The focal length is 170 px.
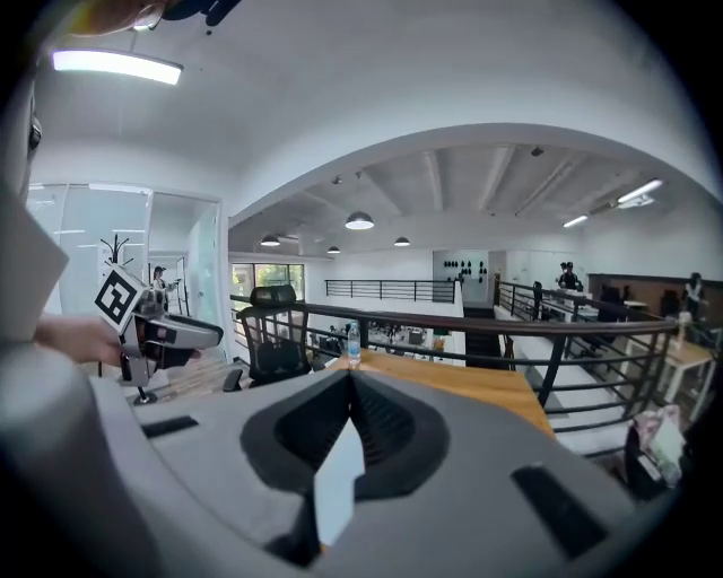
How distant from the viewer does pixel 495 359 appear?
31.11 inches

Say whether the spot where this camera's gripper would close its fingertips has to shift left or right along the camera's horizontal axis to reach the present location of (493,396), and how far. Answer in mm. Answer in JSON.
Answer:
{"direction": "right", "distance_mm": 578}

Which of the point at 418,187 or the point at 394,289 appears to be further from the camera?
the point at 394,289

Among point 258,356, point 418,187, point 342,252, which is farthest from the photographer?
point 342,252

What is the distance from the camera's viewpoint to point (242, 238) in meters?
4.48

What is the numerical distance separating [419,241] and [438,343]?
13.552 ft

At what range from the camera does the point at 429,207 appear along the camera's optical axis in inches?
205.54

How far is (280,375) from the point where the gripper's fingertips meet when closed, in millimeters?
1389

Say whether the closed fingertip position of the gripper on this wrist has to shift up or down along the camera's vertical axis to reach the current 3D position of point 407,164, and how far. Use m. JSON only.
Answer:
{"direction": "up", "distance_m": 2.765}

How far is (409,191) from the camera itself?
4.30m

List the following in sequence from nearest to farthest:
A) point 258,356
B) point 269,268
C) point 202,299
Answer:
point 258,356
point 202,299
point 269,268

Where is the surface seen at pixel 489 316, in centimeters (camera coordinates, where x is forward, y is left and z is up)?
(507.9, -484.3, -102.0)

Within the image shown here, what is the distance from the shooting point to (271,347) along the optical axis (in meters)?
1.20

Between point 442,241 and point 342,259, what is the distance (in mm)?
4333

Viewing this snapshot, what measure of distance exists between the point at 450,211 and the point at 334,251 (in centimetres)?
475.5

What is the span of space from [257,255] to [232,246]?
79.7cm

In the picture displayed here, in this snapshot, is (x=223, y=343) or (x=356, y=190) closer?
(x=223, y=343)

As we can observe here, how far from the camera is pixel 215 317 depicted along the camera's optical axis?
2.05m

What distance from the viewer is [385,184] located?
398.7 cm

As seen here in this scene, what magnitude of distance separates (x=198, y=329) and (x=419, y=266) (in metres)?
6.94

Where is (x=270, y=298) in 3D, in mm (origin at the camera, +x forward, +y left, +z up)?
(1234, 640, -81)

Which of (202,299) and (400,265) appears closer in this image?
(202,299)

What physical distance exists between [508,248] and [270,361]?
7.43 metres

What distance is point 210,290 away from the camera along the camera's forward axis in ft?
6.77

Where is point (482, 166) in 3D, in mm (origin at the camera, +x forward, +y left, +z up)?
(2791, -2906, 2742)

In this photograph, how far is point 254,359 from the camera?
1.13 meters

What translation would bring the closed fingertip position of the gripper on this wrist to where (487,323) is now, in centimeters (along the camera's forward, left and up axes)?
(69.8, -76.0, -14.7)
